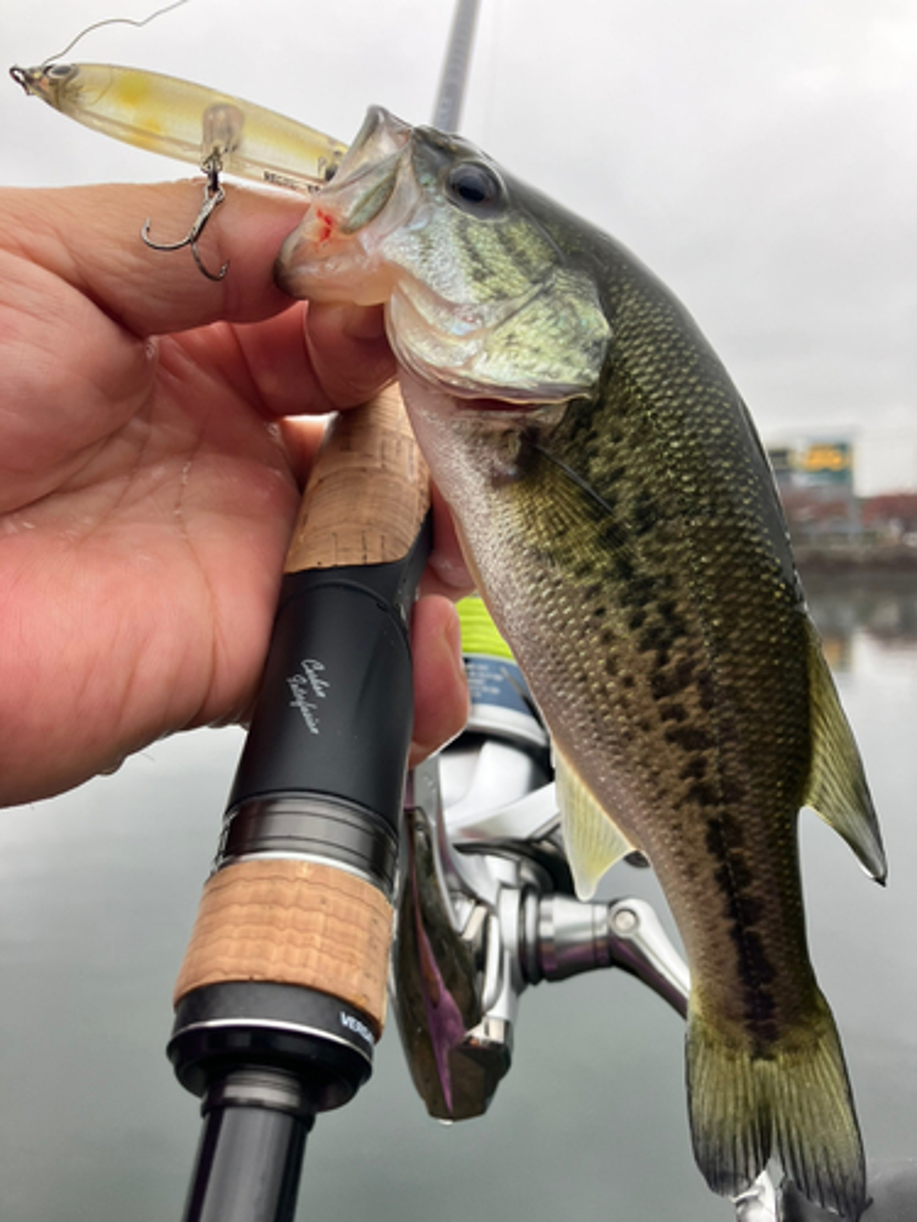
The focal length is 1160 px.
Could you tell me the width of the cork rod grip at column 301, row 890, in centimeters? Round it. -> 3 cm
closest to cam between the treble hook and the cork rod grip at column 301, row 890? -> the cork rod grip
